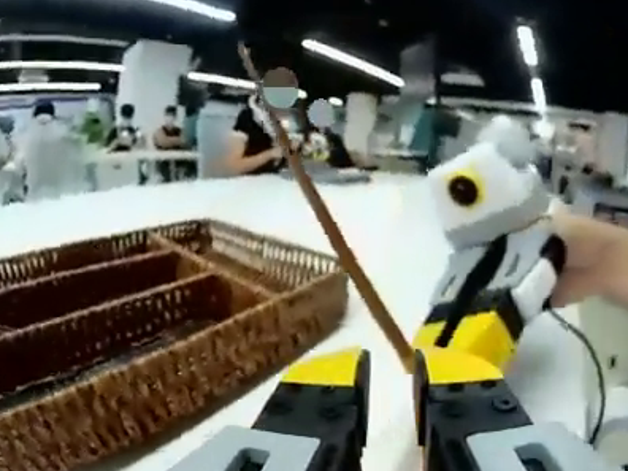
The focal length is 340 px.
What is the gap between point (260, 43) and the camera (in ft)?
12.95

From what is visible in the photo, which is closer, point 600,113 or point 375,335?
point 375,335

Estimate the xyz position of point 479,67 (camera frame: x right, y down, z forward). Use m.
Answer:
(2.215, -2.318, 3.783)

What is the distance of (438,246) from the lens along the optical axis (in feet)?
1.70

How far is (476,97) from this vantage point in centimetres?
399.4

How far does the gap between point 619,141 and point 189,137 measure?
5.54m

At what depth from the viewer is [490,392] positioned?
0.07 metres

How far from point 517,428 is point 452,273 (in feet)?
0.54

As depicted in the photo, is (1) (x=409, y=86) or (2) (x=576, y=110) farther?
(2) (x=576, y=110)

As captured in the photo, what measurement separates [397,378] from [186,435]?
148 millimetres

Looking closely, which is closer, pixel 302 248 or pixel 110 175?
pixel 302 248

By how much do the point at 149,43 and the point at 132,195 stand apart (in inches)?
139.33

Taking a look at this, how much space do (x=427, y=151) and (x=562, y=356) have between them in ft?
5.11

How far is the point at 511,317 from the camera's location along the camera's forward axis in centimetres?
14.5

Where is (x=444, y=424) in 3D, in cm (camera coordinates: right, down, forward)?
(2.9, 4.6, 6.7)

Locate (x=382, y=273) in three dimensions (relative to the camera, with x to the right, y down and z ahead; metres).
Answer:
(0.085, 0.048, 0.409)

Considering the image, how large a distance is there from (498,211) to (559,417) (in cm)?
14.9

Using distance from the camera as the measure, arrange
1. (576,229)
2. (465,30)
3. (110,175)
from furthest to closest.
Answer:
(465,30), (110,175), (576,229)

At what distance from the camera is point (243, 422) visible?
0.585 ft

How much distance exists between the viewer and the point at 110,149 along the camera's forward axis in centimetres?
227.8

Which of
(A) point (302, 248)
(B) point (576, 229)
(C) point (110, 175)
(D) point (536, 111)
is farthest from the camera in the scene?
(D) point (536, 111)

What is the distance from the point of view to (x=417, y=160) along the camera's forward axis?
167.6 cm

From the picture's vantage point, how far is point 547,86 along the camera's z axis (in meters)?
3.55
